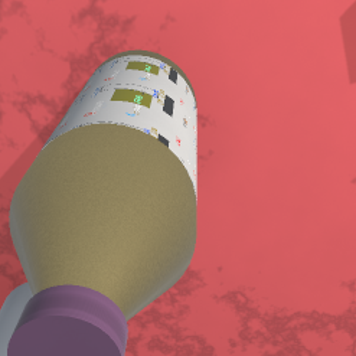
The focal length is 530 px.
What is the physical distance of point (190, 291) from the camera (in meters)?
0.39

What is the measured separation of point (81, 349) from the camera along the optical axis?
0.13 meters

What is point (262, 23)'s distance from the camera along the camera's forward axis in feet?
1.01

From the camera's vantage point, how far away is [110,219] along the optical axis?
0.16 metres

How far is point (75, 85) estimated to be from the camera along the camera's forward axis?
0.33 meters
